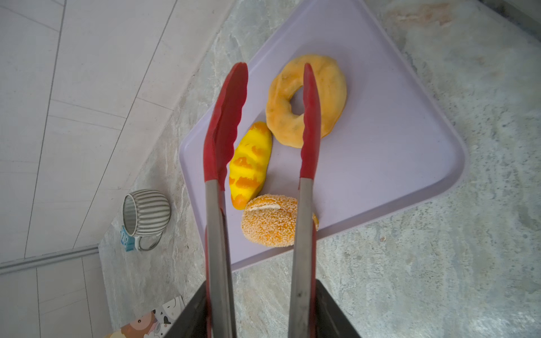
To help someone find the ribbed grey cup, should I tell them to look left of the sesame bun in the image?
yes
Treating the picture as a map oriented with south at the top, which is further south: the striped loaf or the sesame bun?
the striped loaf
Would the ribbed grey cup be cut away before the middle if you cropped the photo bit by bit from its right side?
no
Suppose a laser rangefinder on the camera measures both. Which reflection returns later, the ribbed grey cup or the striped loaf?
the ribbed grey cup
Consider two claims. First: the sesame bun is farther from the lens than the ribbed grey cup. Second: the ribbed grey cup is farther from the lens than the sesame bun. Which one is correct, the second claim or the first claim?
the second claim
